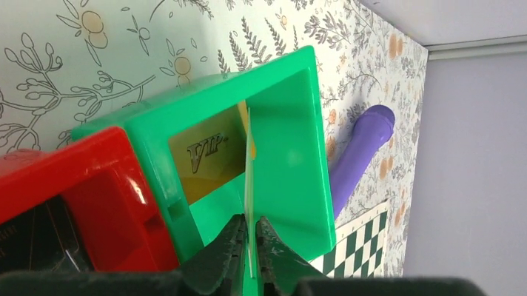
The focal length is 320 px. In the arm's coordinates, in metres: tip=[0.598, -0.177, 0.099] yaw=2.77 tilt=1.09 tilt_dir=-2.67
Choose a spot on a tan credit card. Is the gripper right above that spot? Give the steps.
Tan credit card: at (207, 147)
Going straight down, the gripper lands at: (188, 207)
Error right in the picture ≈ 0.014 m
Error up in the picture ≈ 0.032 m
Picture right, in the arm's axes = (cos(yaw), sin(yaw)) = (cos(2.77), sin(2.77)) = (-0.932, 0.363)
Picture up, in the arm's axes = (-sin(yaw), cos(yaw)) = (-0.363, -0.932)
Move = error right × picture right + error up × picture up = 0.014 × (-0.932, 0.363) + 0.032 × (-0.363, -0.932) = (-0.025, -0.025) m
Target = tip + move = (0.598, -0.177) + (-0.025, -0.025) = (0.573, -0.202) m
Distance to move = √((-0.025)² + (-0.025)²) = 0.035 m
Lined up (within 0.02 m)? 0.035 ≥ 0.02, so no
